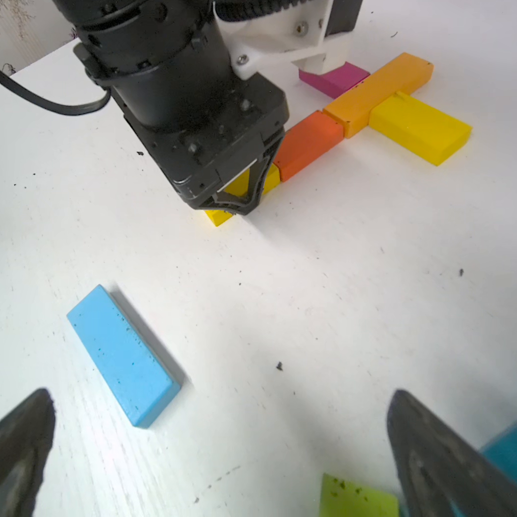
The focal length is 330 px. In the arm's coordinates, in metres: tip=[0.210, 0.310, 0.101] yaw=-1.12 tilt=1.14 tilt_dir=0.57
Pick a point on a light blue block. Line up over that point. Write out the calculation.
Light blue block: at (142, 386)
Spot straight below the gripper: (259, 447)
Offset right in the image ~ -0.060 m
Offset up in the image ~ 0.026 m
Image right, in the arm's axes = (cos(yaw), sin(yaw)) = (cos(-1.12), sin(-1.12)) = (0.436, -0.900)
Image up, in the arm's axes = (-sin(yaw), cos(yaw)) = (0.900, 0.436)
Move = offset right * image right + offset up * image up = -0.060 * (0.436, -0.900) + 0.026 * (0.900, 0.436) = (-0.003, 0.065) m
Goal = tip + move = (0.210, 0.310) + (-0.003, 0.065) = (0.207, 0.375) m
Length of the move = sqrt((-0.003)**2 + 0.065**2) = 0.065 m
Lined up already (within 0.02 m)? 0.065 >= 0.02, so no
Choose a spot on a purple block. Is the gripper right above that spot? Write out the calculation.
Purple block: at (334, 82)
Spot straight below the gripper: (259, 447)
Offset right in the image ~ 0.086 m
Offset up in the image ~ 0.247 m
Image right, in the arm's axes = (cos(yaw), sin(yaw)) = (cos(-1.12), sin(-1.12)) = (0.436, -0.900)
Image up, in the arm's axes = (-sin(yaw), cos(yaw)) = (0.900, 0.436)
Move = offset right * image right + offset up * image up = 0.086 * (0.436, -0.900) + 0.247 * (0.900, 0.436) = (0.260, 0.030) m
Goal = tip + move = (0.210, 0.310) + (0.260, 0.030) = (0.470, 0.340) m
Length of the move = sqrt(0.260**2 + 0.030**2) = 0.262 m
Lined up (within 0.02 m)? 0.262 >= 0.02, so no
